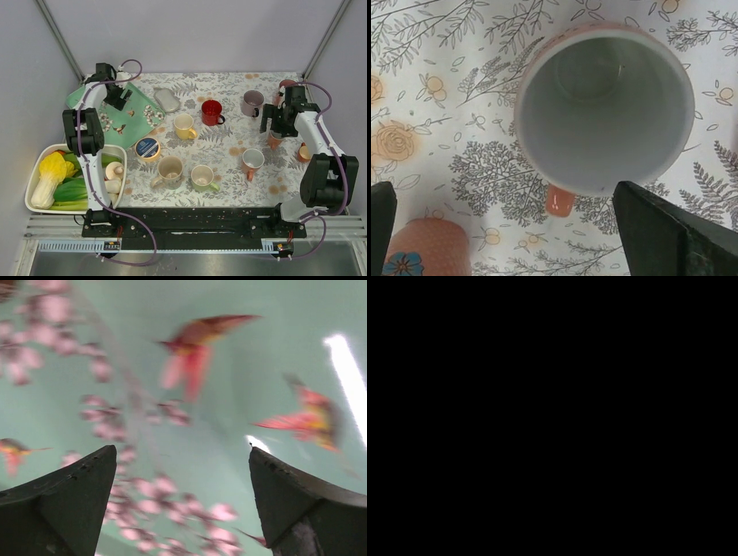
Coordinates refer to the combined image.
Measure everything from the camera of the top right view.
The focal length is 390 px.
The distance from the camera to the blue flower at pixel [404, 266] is 212 millimetres.
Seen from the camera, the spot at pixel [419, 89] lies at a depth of 241 millimetres.
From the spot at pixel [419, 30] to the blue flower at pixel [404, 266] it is 138 millimetres.
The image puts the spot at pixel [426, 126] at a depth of 251 millimetres.
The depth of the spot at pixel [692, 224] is 102 millimetres.
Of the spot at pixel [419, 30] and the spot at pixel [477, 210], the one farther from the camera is the spot at pixel [477, 210].
